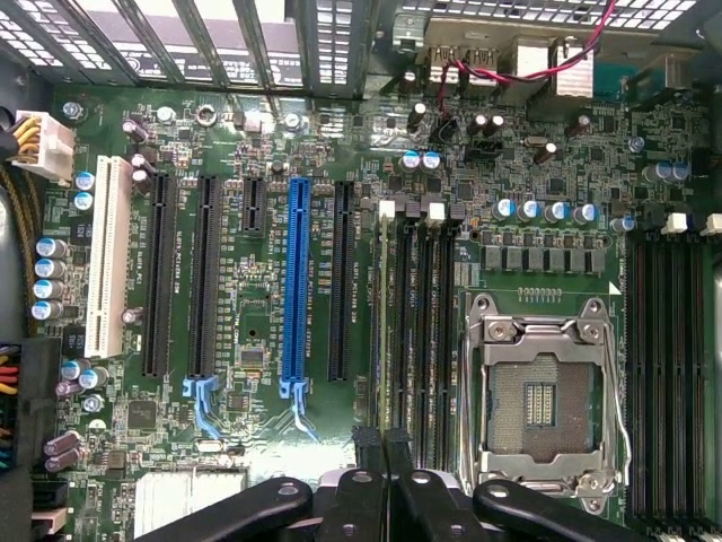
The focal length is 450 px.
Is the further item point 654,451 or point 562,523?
point 654,451

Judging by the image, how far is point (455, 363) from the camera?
0.211 meters

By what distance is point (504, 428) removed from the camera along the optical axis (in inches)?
8.23

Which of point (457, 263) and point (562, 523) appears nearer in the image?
point (562, 523)

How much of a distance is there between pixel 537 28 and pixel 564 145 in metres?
0.060

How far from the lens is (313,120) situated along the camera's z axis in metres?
0.214

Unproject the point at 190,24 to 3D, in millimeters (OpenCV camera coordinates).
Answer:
(-63, -93, 162)

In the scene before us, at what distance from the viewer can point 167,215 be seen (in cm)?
20.2

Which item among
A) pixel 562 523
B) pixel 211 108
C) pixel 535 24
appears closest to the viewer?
pixel 562 523

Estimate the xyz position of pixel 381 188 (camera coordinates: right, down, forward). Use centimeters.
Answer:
(1.0, -4.3, 21.4)

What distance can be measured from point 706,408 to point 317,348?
0.195 metres

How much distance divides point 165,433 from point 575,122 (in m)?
0.244

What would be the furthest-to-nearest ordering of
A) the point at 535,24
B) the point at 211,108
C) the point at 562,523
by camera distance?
the point at 211,108, the point at 535,24, the point at 562,523

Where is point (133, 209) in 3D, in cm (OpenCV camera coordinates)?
(-10.5, -3.1, 20.4)

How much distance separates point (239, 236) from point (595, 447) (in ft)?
0.649

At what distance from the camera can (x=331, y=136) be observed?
0.214 m

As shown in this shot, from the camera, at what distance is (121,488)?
0.198 meters

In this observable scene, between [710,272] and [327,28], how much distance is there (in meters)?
0.218

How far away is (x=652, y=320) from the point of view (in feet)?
0.718

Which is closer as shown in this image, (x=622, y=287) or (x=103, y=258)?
(x=103, y=258)

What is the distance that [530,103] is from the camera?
0.215 meters

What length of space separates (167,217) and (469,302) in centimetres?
14.7

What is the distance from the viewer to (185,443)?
0.201 m
